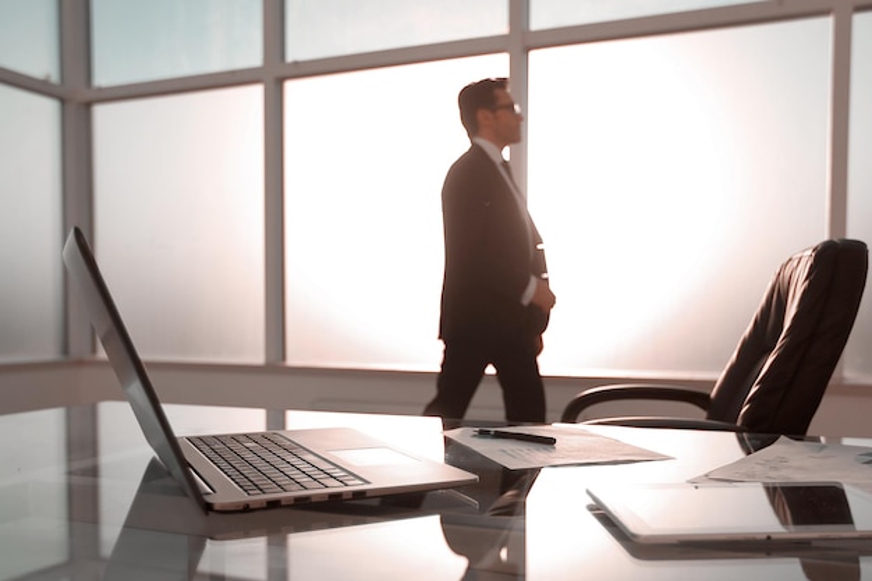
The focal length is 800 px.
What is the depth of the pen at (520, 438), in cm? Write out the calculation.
Edge pixels: (474, 431), (556, 441)
Actual span across the view ≈ 12.5 cm
Apparent span = √((556 − 474)² + (441 − 431)²) = 83 px
Distance from the camera = focal length × actual span ÷ apparent span = 800 × 12.5 ÷ 83 = 120.5 cm
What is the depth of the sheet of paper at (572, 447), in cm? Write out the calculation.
Edge pixels: (444, 430), (671, 459)
Actual span across the view ≈ 32.0 cm
Apparent span = √((671 − 444)² + (459 − 430)²) = 229 px
Distance from the camera = focal length × actual span ÷ apparent span = 800 × 32.0 ÷ 229 = 111.8 cm
